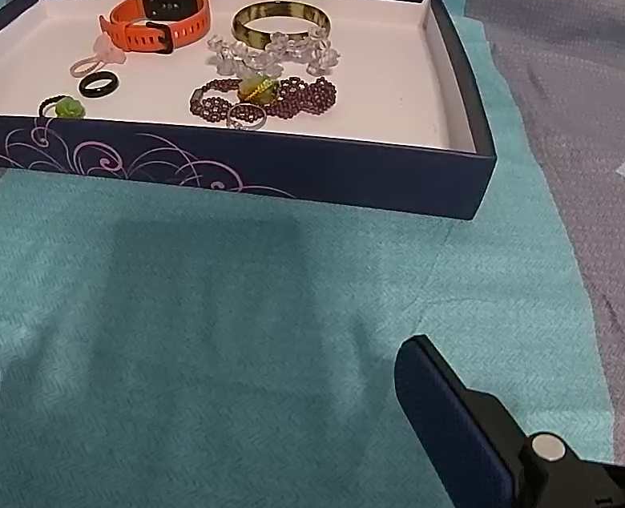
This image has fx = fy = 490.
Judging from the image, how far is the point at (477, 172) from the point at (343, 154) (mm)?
51
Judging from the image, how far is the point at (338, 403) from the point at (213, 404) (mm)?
36
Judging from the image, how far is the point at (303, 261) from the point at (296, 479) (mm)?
77
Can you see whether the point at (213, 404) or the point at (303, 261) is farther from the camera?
point at (303, 261)
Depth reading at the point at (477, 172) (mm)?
173
